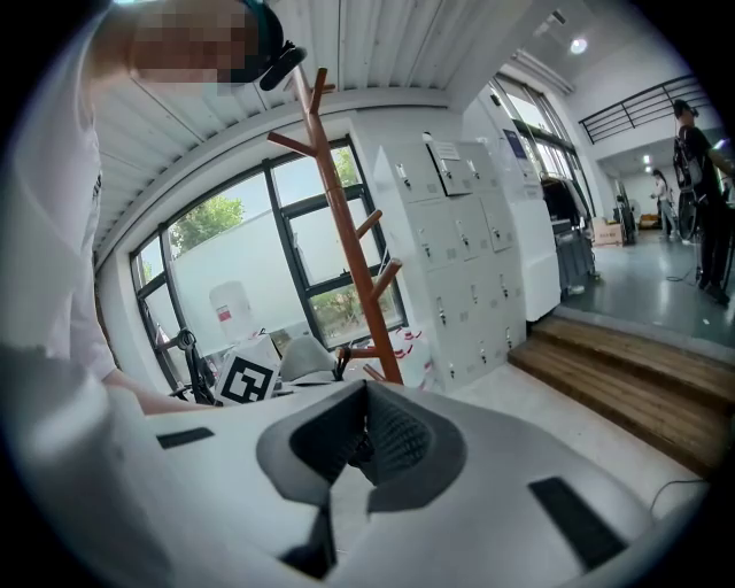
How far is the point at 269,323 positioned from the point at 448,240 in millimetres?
1817

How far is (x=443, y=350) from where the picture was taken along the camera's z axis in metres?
1.14

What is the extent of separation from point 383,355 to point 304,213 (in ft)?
5.57

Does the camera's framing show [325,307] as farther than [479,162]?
Yes

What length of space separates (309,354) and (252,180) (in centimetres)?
189.0

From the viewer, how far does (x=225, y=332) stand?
1062 mm

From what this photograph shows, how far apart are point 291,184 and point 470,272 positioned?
6.152 ft

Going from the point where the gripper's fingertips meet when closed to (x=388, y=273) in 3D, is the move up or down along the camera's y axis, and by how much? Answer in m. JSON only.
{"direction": "up", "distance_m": 0.082}

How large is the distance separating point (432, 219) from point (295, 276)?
4.237 ft

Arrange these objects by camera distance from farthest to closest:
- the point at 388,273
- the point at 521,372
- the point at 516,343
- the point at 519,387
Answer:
the point at 516,343, the point at 521,372, the point at 519,387, the point at 388,273

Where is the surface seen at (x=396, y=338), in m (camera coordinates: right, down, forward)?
(0.209, 0.348, 1.373)

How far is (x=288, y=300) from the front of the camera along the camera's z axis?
65.64 inches

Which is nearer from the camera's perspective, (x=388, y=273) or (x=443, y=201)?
(x=388, y=273)

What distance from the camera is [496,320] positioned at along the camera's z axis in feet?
3.86

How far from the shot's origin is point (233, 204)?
4.811ft

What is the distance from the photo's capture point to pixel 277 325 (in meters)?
1.69

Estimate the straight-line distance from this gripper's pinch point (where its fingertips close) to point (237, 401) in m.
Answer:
0.17

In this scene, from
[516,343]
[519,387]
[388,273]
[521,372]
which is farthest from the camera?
[516,343]

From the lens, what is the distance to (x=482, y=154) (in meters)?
0.99

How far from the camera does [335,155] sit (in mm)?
1574

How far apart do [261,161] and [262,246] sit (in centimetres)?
95.1

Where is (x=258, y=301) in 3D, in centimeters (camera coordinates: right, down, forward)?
(-116.7, 6.4, 162.6)

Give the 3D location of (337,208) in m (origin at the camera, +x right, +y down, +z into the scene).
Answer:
(-0.057, -0.145, 0.269)

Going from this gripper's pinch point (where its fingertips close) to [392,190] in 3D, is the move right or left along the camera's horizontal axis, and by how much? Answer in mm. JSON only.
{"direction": "right", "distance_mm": 147}

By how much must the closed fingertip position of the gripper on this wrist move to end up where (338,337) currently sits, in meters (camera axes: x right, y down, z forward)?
(-0.344, 0.396, 1.709)

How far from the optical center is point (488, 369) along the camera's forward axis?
1233mm
